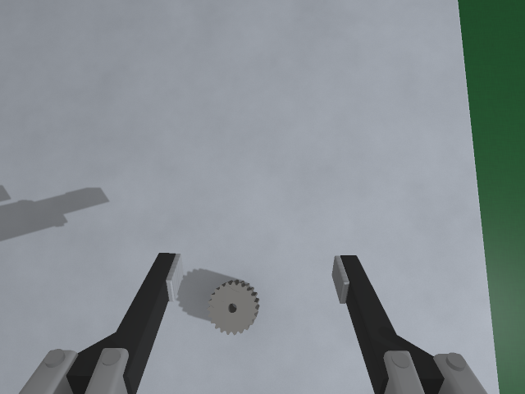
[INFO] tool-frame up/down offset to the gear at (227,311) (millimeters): down: 97
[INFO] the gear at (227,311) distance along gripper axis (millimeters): 66
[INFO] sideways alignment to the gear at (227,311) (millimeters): left: 24
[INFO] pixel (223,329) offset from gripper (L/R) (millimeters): left: 26
